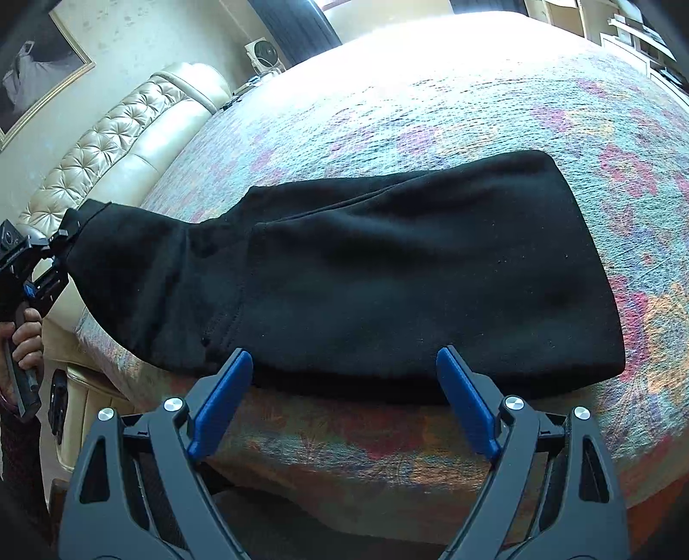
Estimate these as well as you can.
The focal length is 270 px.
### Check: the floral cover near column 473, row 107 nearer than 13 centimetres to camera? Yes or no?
No.

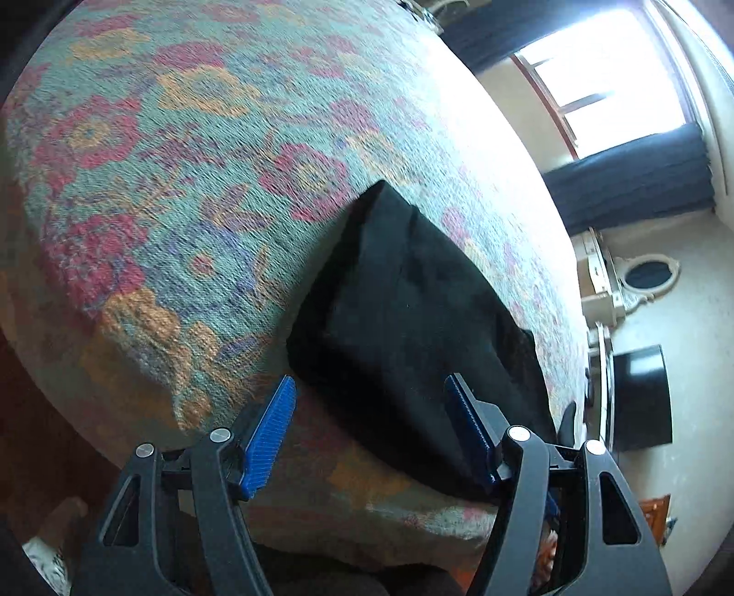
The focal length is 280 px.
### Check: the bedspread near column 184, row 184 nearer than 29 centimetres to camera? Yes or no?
Yes.

